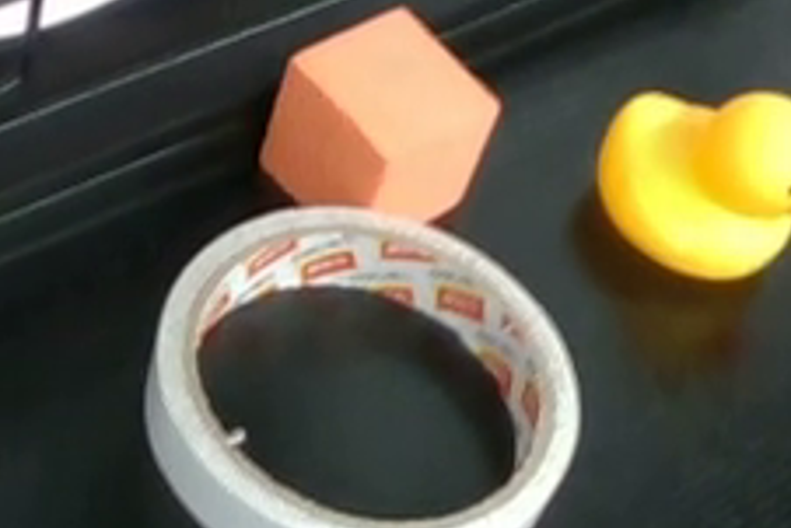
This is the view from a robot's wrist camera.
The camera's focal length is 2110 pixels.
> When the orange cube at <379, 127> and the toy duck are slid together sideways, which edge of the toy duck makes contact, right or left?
left
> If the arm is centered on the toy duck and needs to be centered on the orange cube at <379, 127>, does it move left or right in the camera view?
left
